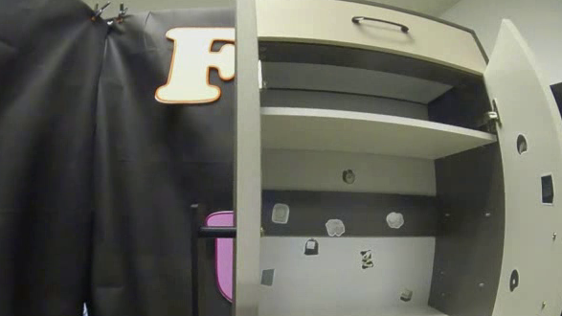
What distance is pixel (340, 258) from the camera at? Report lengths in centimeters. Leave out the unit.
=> 67.7
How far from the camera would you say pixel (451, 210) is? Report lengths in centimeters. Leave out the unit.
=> 66.9
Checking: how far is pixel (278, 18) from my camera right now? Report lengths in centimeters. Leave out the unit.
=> 52.4
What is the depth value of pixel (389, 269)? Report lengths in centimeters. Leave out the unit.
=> 68.7
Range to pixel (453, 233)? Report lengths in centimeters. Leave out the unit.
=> 64.2
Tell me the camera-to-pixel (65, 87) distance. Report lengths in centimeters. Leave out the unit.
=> 61.5
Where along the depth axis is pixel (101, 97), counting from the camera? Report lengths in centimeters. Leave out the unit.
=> 76.5
